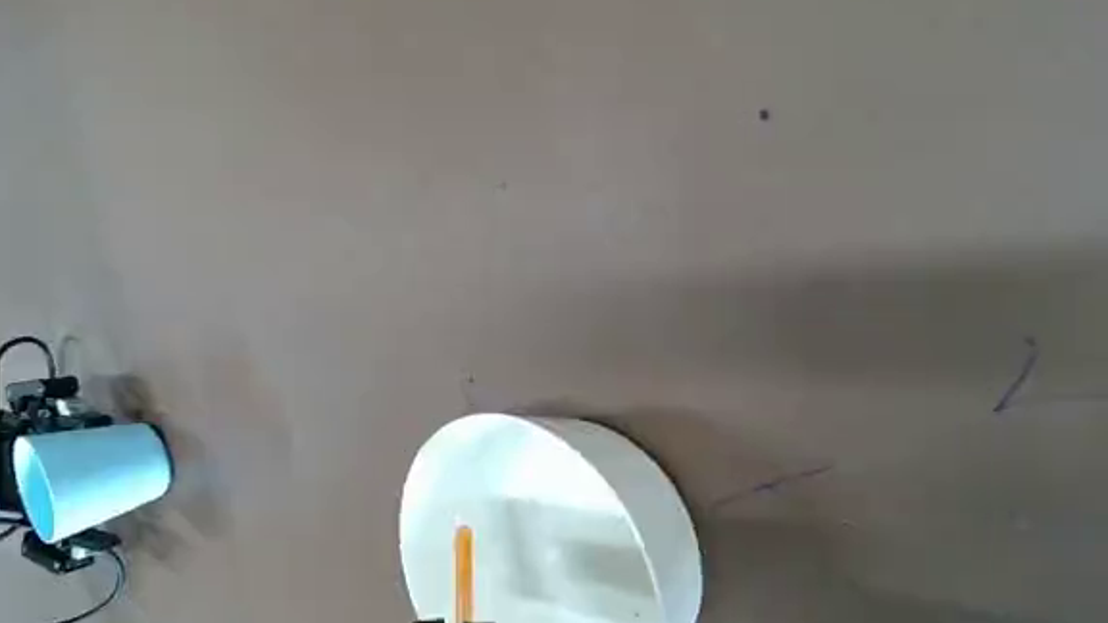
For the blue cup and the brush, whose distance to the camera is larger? the blue cup
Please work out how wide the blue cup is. 6.4 cm wide.
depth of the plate Depth: 29.4 cm.
